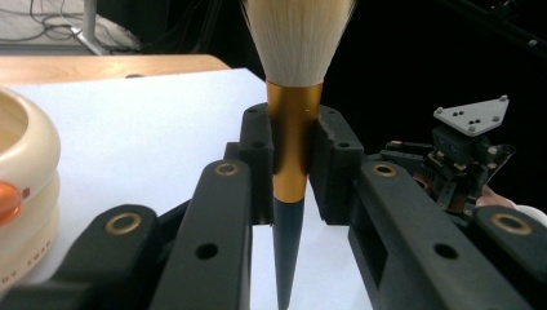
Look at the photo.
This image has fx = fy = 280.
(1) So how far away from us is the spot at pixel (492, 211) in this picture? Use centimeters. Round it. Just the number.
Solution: 7
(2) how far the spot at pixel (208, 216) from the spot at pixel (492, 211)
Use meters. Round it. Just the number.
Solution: 0.07
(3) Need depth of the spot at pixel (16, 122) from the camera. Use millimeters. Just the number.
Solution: 167
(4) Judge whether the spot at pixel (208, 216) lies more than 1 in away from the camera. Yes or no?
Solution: Yes
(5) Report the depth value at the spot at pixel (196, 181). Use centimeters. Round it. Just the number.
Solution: 31
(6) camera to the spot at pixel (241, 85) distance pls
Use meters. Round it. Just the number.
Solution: 0.56
